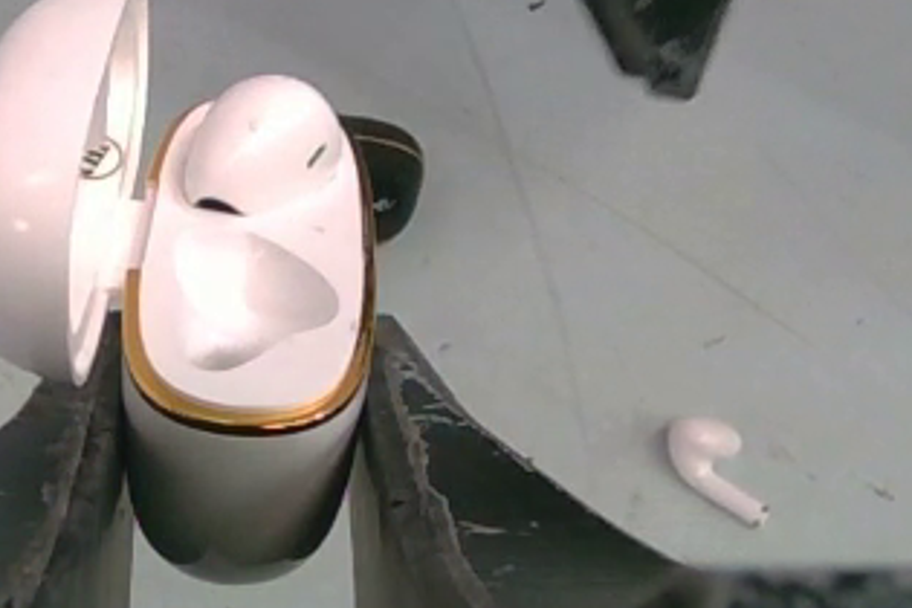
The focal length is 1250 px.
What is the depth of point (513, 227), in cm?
38.7
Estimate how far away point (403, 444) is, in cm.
10.1
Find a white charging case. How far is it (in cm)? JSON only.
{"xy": [76, 233], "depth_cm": 10.1}
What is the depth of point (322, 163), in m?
0.12
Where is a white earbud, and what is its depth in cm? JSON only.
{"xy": [707, 441], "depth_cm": 32.8}
